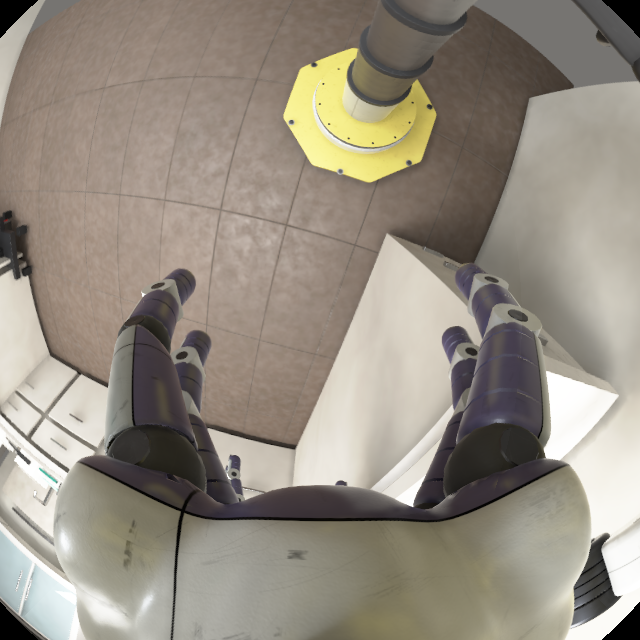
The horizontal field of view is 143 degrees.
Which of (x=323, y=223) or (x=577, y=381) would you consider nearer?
(x=577, y=381)

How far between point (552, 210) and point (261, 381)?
1.640 metres

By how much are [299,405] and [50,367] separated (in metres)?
2.255

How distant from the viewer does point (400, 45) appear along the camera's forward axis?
222mm

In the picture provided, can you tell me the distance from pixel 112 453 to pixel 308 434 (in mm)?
1548

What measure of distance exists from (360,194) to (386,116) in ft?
1.152

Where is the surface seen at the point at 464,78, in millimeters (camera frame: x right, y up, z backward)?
(626, 1047, -628)

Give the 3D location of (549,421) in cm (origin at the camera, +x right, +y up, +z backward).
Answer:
(6.8, -3.0, -5.0)

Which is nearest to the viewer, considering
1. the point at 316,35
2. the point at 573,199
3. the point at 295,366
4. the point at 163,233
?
the point at 573,199

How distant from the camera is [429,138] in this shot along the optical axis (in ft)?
2.638

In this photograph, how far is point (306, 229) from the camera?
102.4 centimetres

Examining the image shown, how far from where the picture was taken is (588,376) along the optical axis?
10.93 inches

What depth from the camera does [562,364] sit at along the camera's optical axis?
10.54 inches

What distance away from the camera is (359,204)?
38.05 inches

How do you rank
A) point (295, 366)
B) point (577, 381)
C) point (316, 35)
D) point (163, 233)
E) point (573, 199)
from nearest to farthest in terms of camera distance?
point (577, 381), point (573, 199), point (316, 35), point (163, 233), point (295, 366)

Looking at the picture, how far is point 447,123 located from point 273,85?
28.69 inches

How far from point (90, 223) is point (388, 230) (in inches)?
62.38

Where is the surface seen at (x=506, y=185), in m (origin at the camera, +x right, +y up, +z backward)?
(0.862, 0.622, -0.853)

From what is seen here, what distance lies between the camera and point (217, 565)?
0.023 metres

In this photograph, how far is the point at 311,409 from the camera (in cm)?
156.2

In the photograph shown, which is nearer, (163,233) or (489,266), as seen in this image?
(489,266)

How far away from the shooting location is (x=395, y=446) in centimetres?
50.1
